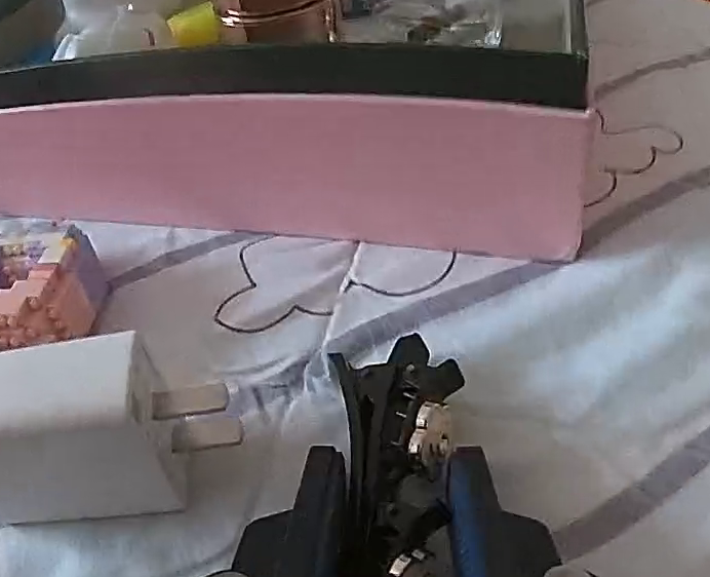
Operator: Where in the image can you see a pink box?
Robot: (x=240, y=166)
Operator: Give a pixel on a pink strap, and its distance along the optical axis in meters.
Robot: No pink strap visible.
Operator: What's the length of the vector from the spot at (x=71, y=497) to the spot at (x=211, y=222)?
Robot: 0.093 metres.
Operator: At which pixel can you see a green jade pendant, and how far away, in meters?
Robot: Green jade pendant not found.
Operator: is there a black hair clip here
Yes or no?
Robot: Yes.
